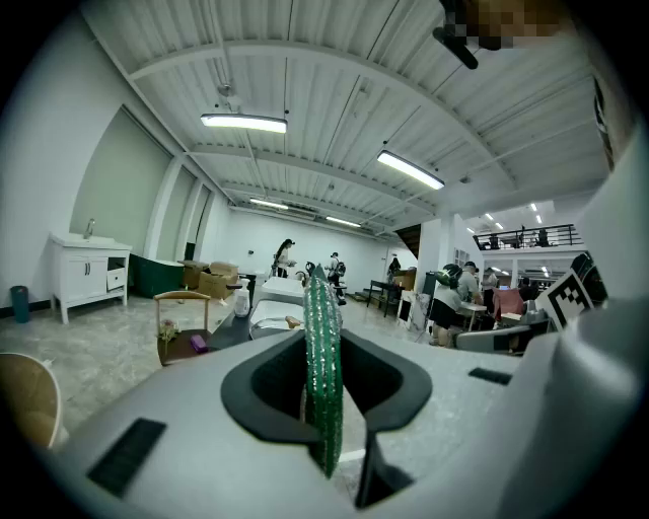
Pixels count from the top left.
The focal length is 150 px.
Need to know the nearer one: the lid at <271, 321> or the spot at pixel <419, 128>.

The lid at <271, 321>

What's the depth to the spot at pixel <300, 288>?

Approximately 9.1 ft

Okay, how far behind the spot at pixel <196, 143> does the spot at pixel <285, 210> sit?

Approximately 9.6 ft

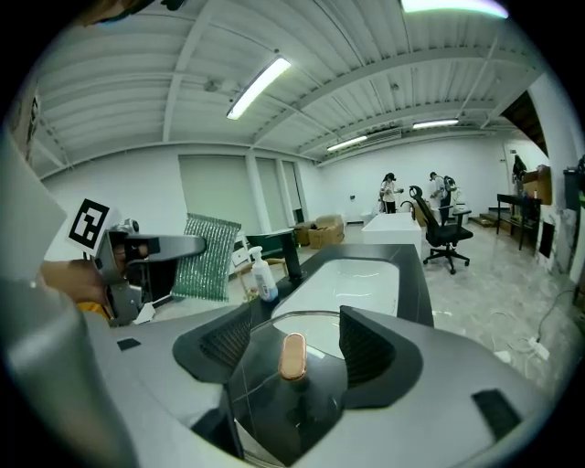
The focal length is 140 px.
Need to know the nearer one: the spot at pixel <335, 151> or the spot at pixel <384, 132>.

The spot at pixel <384, 132>

What's the depth to the knob at <292, 355>?

Approximately 0.5 ft

Okay, how far behind the spot at pixel <377, 284> does the spot at pixel <174, 192> sit?

Approximately 5.1 ft

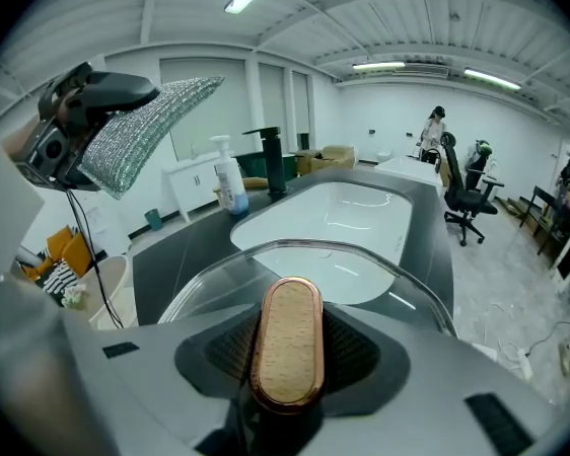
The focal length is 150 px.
Need to know the nearer one: the spot at pixel <245, 102> or the spot at pixel <330, 186>.

The spot at pixel <330, 186>

What's the depth to the spot at pixel <160, 153>?

Approximately 6.1 ft

Okay, how far behind the spot at pixel <198, 248> does the spot at pixel <165, 210> sit?

Approximately 6.3 ft

